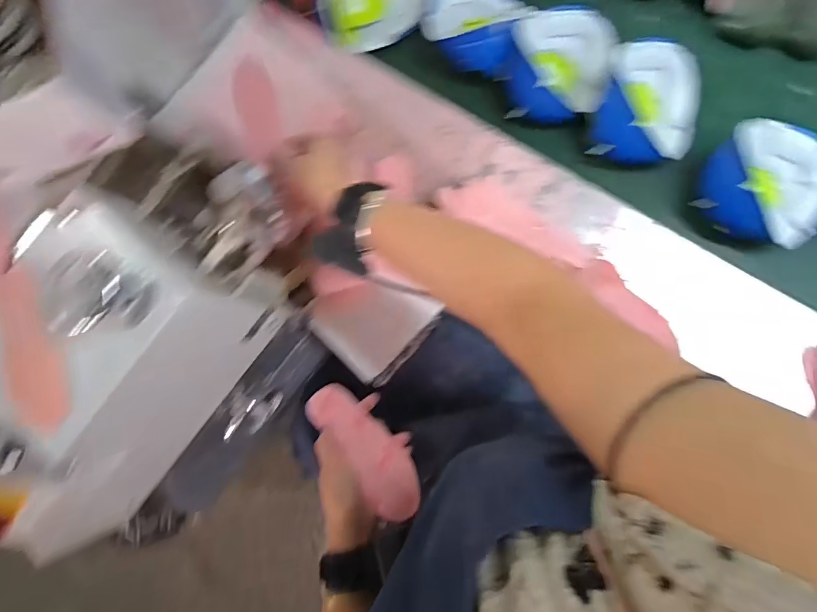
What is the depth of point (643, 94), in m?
0.551
